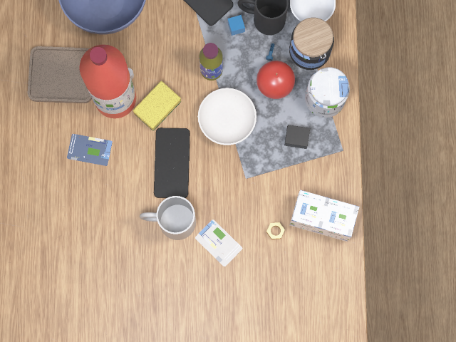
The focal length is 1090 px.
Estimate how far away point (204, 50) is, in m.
2.14
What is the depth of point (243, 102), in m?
2.25
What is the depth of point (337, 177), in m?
2.24
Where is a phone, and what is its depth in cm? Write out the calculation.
Position in the image: (172, 162)
Endpoints: (171, 195), (172, 128)
Apparent span = √((172 − 171)² + (195 − 128)²) = 67 px
Actual span ≈ 14.1 cm
Distance from the camera = focal length × actual span ÷ apparent span = 1090 × 14.1 ÷ 67 = 229.4 cm
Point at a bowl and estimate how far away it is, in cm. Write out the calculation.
Position in the image: (226, 116)
Endpoints: (198, 116), (256, 116)
Apparent span = 256 − 198 = 58 px
Actual span ≈ 11.9 cm
Distance from the camera = focal length × actual span ÷ apparent span = 1090 × 11.9 ÷ 58 = 223.6 cm
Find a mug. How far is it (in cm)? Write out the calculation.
Position in the image: (174, 217)
Endpoints: (159, 205), (194, 230)
Apparent span = √((194 − 159)² + (230 − 205)²) = 43 px
Actual span ≈ 8.5 cm
Distance from the camera = focal length × actual span ÷ apparent span = 1090 × 8.5 ÷ 43 = 215.5 cm
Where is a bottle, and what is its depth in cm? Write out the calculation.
Position in the image: (108, 80)
Endpoints: (88, 91), (129, 72)
Apparent span = √((129 − 88)² + (91 − 72)²) = 45 px
Actual span ≈ 8.8 cm
Distance from the camera = focal length × actual span ÷ apparent span = 1090 × 8.8 ÷ 45 = 213.2 cm
